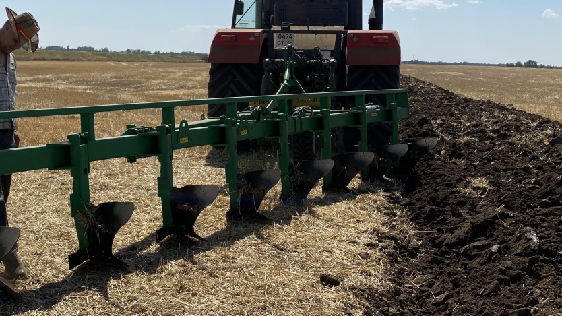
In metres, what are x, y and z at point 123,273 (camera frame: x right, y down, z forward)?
(-0.93, 0.69, 4.01)

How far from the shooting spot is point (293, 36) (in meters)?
8.11

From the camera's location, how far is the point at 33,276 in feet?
13.1

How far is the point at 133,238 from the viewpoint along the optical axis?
4798mm

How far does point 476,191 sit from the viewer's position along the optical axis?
20.3 ft

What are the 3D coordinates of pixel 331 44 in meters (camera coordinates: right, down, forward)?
(0.61, -1.37, 8.18)

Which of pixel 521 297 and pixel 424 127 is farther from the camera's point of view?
pixel 424 127

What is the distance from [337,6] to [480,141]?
2.49 metres

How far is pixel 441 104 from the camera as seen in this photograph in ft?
43.1

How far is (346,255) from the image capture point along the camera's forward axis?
4.55 meters

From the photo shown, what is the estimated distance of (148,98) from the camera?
19.4 m

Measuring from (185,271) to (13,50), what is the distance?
1.70m

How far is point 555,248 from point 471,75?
132ft

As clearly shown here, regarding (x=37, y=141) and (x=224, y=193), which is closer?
(x=224, y=193)

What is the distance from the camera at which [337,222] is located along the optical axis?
17.6 feet

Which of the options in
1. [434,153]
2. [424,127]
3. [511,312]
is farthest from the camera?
[424,127]

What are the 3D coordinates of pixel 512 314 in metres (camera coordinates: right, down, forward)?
(1.15, 0.78, 3.49)

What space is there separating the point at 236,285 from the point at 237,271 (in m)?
0.24

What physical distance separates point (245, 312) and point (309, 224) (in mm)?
1866

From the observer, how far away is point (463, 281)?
13.3 ft

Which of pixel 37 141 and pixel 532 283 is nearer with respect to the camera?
pixel 532 283

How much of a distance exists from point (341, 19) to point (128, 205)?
5.32 metres

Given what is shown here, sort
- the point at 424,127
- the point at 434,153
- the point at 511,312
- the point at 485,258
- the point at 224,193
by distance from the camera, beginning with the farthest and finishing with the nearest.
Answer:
the point at 424,127 > the point at 434,153 > the point at 224,193 > the point at 485,258 > the point at 511,312
